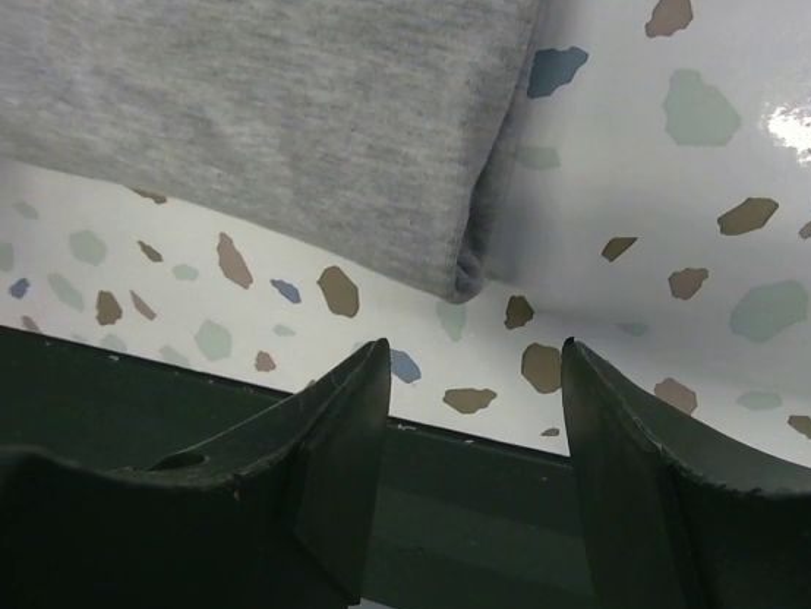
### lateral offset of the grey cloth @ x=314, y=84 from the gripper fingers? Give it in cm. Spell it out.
four centimetres left

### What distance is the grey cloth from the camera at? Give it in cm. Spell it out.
fourteen centimetres

